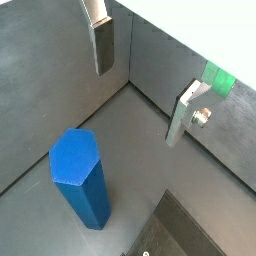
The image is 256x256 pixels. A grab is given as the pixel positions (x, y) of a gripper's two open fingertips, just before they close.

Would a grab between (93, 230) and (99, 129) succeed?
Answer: Yes

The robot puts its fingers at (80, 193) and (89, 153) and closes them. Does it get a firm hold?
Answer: No

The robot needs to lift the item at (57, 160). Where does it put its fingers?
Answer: [[50, 194], [108, 151]]

